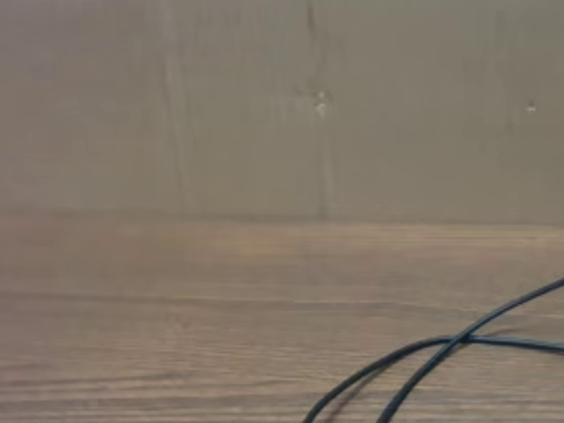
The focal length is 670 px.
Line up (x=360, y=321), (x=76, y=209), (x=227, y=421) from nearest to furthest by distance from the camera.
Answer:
(x=227, y=421)
(x=360, y=321)
(x=76, y=209)

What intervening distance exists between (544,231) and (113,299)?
378mm

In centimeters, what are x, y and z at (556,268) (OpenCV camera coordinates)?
(22.8, 4.7, 52.0)

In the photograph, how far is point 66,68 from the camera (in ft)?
2.281

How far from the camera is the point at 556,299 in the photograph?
0.477m

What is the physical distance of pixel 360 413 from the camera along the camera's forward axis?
389 millimetres

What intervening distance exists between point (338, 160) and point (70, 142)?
27.4 centimetres

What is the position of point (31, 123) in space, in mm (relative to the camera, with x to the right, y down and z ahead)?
(-242, -86, 729)

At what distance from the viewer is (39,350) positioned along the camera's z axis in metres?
0.504

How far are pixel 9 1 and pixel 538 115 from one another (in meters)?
0.502

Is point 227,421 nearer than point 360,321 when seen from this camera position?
Yes

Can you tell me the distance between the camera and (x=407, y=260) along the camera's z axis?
0.564 metres

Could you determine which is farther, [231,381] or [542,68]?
[542,68]

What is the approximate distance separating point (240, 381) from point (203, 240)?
0.236 m

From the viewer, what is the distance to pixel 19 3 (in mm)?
686

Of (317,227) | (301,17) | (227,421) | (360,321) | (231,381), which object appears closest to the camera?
(227,421)

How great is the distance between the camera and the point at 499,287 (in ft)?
1.653

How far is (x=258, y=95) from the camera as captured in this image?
643 mm

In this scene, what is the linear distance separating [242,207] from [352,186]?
0.117 m

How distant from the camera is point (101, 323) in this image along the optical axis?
20.76 inches

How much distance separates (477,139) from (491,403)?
11.15 inches

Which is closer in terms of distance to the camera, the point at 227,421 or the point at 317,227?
the point at 227,421

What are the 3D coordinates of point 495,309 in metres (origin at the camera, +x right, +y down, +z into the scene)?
(0.156, 0.072, 0.465)
